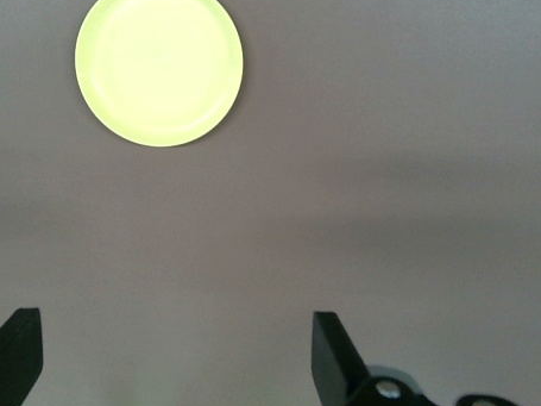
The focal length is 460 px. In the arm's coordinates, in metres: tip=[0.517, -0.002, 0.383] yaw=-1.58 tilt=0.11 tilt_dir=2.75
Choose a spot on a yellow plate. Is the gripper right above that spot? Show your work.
Yellow plate: pixel (157, 52)
Where the gripper would land: (212, 137)
Error right in the picture: about -0.059 m
Error up in the picture: about 0.095 m
Picture right, in the arm's axes = (cos(yaw), sin(yaw)) = (cos(-1.58), sin(-1.58)) = (-0.009, -1.000)
Picture up, in the arm's axes = (-sin(yaw), cos(yaw)) = (1.000, -0.009)
Move = error right * picture right + error up * picture up = -0.059 * (-0.009, -1.000) + 0.095 * (1.000, -0.009) = (0.096, 0.058) m
Target = tip + move = (0.517, -0.002) + (0.096, 0.058) = (0.613, 0.056) m
Distance to move = sqrt(0.096^2 + 0.058^2) = 0.112 m
Lined up (within 0.02 m)? 0.112 >= 0.02, so no
